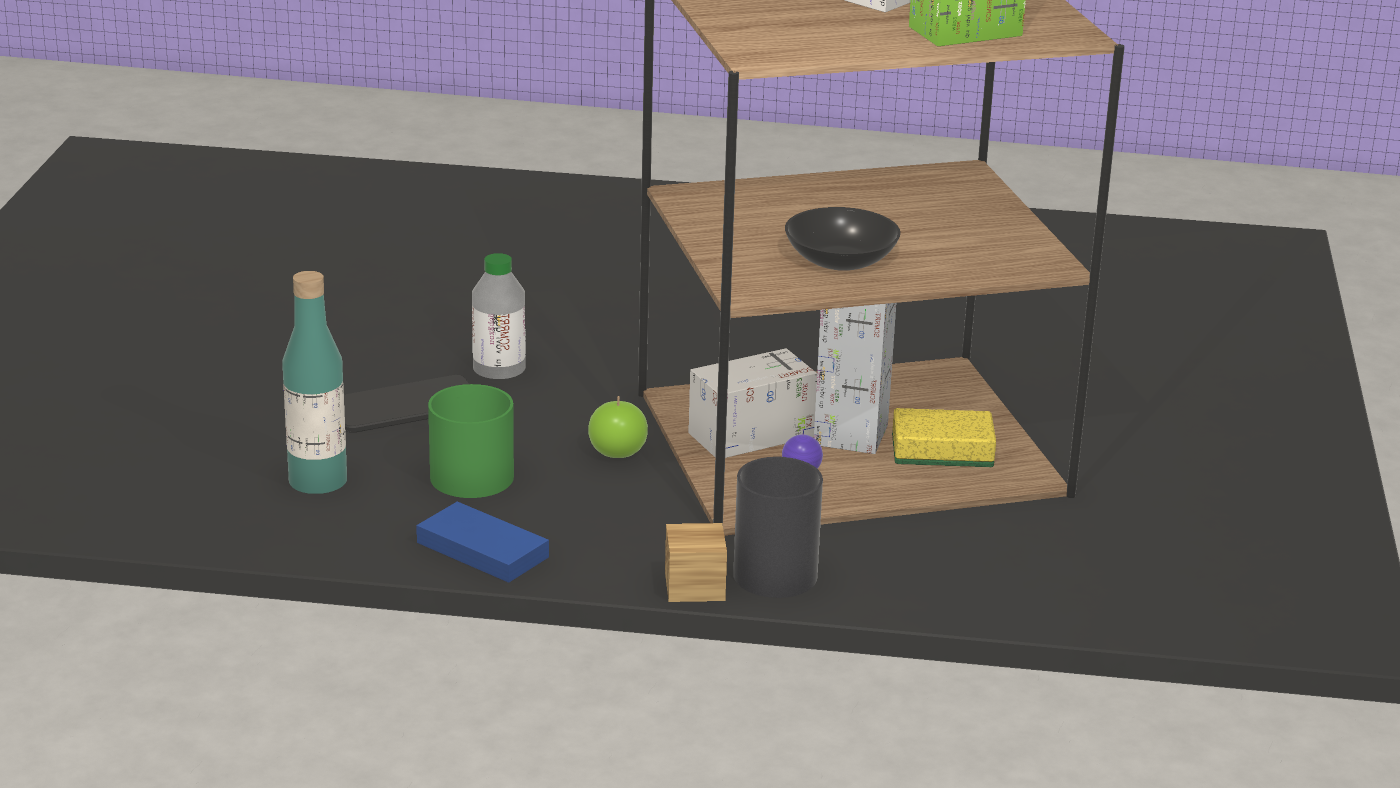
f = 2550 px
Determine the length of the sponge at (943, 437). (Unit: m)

0.11 metres

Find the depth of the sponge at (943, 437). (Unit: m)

2.68 metres

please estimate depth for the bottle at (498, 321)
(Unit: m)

2.82 metres

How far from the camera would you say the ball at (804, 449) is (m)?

2.64 metres

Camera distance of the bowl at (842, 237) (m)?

2.59 metres

